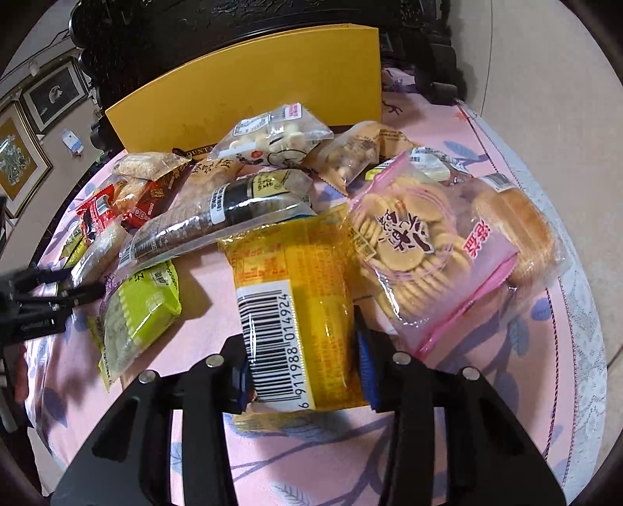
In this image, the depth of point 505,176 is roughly 12.2 cm.
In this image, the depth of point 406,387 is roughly 6.0 cm.
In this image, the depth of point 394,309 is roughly 10.4 cm.
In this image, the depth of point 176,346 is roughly 12.7 cm.
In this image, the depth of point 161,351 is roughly 12.6 cm.
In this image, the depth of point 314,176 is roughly 19.3 cm.
